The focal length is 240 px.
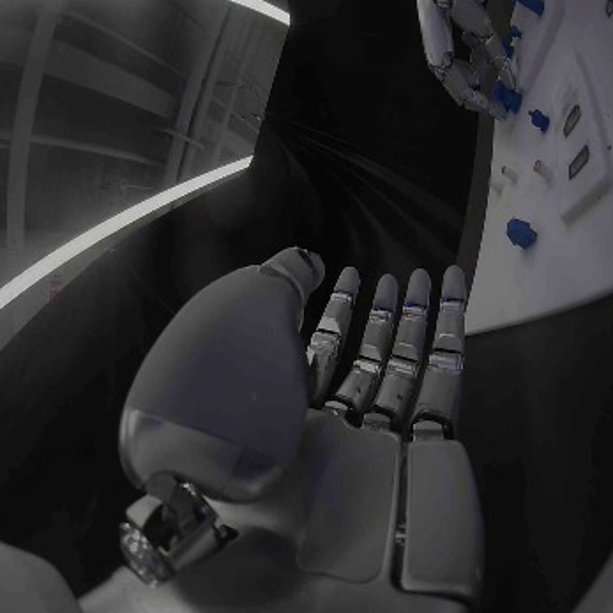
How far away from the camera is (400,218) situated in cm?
99.7

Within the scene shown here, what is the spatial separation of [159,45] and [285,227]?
2.01 m

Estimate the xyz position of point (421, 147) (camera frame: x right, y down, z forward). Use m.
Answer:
(0.599, -0.616, 1.046)

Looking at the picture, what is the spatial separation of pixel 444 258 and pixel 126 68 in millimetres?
2474

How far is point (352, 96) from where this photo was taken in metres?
1.13

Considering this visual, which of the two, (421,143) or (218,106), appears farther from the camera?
(218,106)

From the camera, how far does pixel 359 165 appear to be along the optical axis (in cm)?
115.8

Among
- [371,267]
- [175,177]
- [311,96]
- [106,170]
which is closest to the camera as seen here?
[371,267]

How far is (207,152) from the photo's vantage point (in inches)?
99.38

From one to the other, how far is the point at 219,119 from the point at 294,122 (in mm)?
1783

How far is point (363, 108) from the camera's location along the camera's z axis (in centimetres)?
111.8

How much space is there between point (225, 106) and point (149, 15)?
1337 mm

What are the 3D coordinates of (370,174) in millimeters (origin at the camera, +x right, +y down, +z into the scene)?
(332, -522, 1127)

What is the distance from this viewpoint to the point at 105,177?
5.554 feet

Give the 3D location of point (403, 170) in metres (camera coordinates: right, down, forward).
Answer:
(0.503, -0.529, 1.093)

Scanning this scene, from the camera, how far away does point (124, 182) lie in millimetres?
1863

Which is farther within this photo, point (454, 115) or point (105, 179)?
point (105, 179)

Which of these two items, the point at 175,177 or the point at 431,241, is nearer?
the point at 431,241

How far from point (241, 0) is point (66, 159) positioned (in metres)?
1.80

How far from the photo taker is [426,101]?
99.5 cm

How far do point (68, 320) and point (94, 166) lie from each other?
6.390 ft

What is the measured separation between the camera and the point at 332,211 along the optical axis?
1018mm

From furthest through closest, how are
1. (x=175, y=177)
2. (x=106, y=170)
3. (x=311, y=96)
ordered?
1. (x=175, y=177)
2. (x=106, y=170)
3. (x=311, y=96)
